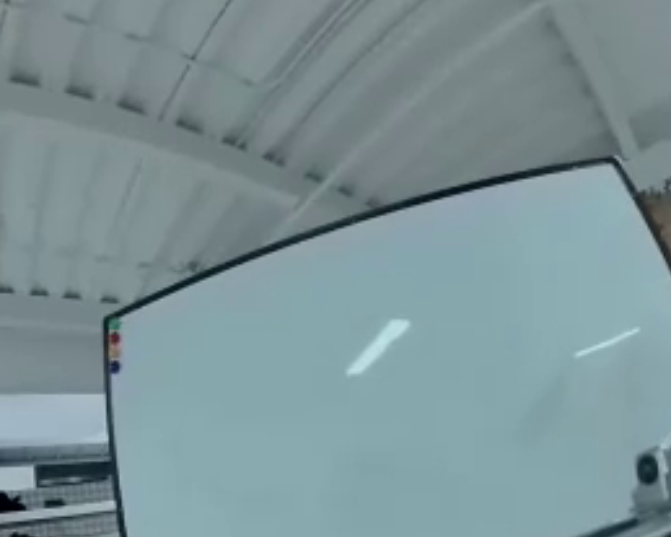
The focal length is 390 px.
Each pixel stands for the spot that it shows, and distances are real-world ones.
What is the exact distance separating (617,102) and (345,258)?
1.964 m

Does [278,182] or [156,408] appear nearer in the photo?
[156,408]

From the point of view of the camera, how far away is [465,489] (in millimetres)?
494

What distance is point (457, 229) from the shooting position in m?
0.709

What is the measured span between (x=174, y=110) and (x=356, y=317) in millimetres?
1476

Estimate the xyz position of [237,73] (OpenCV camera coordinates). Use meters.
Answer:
(-0.396, -0.810, 1.650)

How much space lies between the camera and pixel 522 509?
1.493 ft

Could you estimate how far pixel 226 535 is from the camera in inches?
21.74

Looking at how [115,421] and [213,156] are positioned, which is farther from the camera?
[213,156]

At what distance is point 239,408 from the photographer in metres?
0.657

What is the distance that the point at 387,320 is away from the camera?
660 millimetres

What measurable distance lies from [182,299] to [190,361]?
141 millimetres

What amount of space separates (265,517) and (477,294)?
523mm

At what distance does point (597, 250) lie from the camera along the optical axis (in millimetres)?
624

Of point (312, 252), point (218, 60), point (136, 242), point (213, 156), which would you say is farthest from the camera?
point (136, 242)

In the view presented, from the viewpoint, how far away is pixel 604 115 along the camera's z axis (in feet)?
6.314

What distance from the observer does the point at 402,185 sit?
2.395 m

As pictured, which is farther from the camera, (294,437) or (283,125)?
(283,125)

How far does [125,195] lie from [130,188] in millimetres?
61

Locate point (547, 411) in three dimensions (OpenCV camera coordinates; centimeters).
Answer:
(32.6, 19.9, 51.7)

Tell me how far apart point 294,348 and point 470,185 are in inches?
17.66

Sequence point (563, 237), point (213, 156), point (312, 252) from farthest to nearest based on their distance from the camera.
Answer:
point (213, 156), point (312, 252), point (563, 237)

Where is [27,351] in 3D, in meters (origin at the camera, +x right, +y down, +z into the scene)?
(-2.254, 0.434, 2.464)
